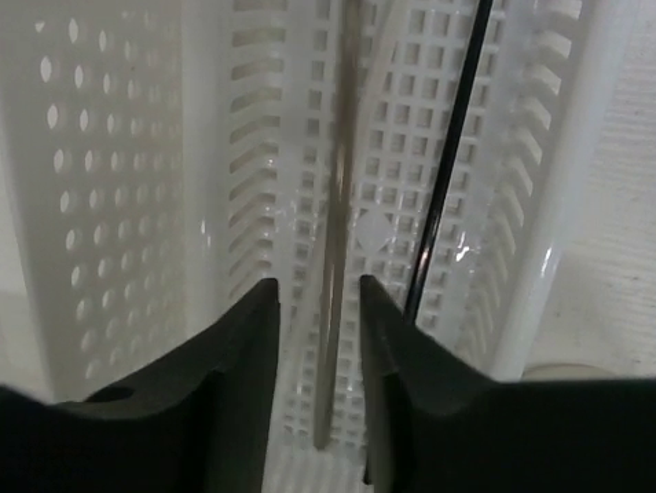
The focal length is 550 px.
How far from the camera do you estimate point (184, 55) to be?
0.464 ft

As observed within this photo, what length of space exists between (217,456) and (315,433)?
0.600ft

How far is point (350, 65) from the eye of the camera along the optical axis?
0.171 m

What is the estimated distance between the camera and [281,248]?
20.5cm

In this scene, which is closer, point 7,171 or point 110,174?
point 110,174

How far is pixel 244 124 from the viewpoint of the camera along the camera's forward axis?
17.1 cm

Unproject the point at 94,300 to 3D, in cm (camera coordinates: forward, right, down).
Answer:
(13.0, -5.5, 1.3)

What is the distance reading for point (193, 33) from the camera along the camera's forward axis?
0.457ft

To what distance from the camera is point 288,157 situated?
188mm

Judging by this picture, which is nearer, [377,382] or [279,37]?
[377,382]

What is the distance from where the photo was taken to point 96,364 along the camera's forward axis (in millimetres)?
138

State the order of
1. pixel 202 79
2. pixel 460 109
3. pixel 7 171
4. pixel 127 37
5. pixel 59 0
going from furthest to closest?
pixel 7 171 → pixel 460 109 → pixel 202 79 → pixel 127 37 → pixel 59 0

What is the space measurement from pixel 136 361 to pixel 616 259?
0.521ft

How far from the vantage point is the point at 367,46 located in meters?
0.167

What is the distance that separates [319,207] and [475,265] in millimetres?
59

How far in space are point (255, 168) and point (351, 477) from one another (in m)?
0.150

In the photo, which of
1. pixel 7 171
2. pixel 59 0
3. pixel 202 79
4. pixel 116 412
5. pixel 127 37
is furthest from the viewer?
pixel 7 171

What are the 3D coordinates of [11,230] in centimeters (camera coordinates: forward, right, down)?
(23.5, -13.6, -0.7)

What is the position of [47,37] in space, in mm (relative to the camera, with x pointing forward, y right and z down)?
(94, -49, -37)

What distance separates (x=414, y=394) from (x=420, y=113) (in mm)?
120

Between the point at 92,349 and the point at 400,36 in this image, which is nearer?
the point at 92,349

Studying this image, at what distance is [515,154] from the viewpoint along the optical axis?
0.163 m

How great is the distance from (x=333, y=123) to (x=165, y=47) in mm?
64
